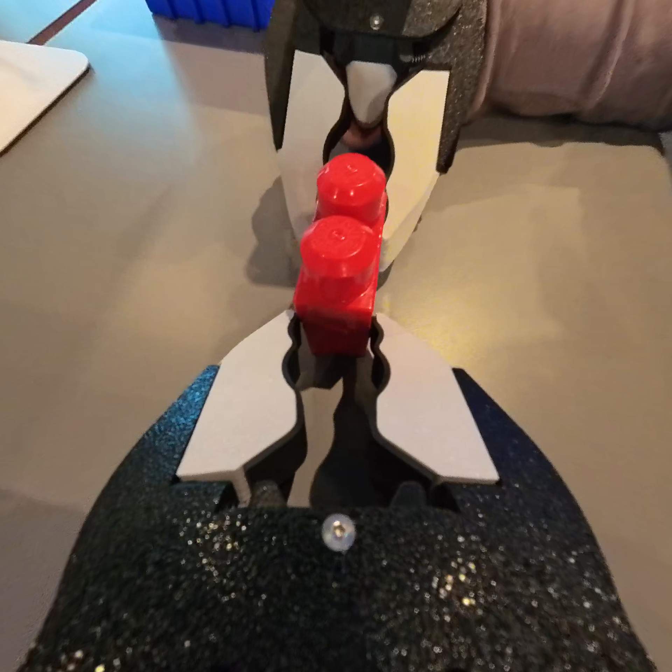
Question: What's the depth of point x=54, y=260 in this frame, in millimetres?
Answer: 185 mm

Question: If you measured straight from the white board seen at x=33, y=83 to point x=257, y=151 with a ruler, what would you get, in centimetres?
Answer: 22.9 cm

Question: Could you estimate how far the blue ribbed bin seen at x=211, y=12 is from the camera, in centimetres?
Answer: 29.6 cm

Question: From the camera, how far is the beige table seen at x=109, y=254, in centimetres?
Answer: 18.7 cm

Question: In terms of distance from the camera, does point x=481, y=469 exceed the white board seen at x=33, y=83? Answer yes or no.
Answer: no

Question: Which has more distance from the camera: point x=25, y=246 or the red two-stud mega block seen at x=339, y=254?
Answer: point x=25, y=246

